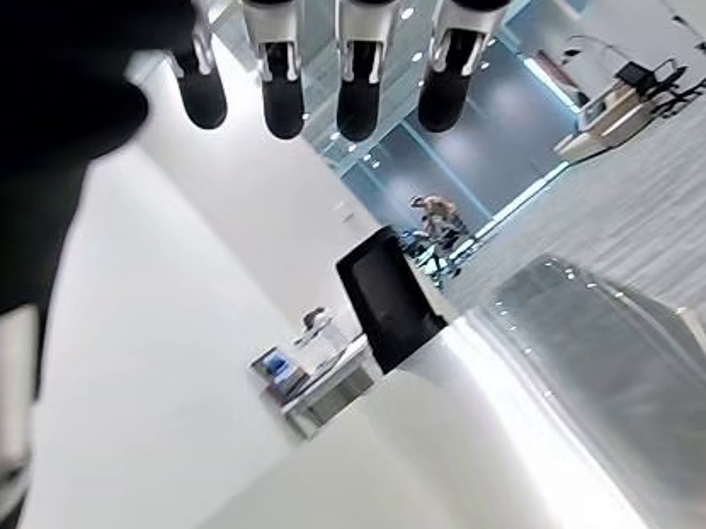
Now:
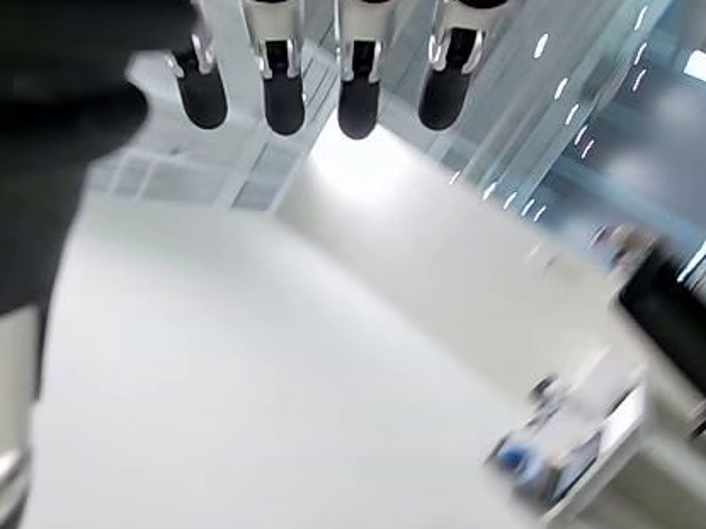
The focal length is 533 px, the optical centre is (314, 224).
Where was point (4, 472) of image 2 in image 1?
on the gripper
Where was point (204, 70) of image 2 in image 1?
on the gripper
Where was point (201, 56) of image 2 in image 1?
on the gripper
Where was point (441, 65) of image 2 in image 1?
on the gripper
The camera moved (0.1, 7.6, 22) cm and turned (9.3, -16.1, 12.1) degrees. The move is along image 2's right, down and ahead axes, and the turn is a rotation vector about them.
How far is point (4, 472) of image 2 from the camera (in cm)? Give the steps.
Match in image 1: it moves with the camera, so can't triangulate
Estimated depth ≈ 7.1 cm
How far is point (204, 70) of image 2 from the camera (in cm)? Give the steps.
Match in image 1: it moves with the camera, so can't triangulate
Estimated depth ≈ 18.0 cm
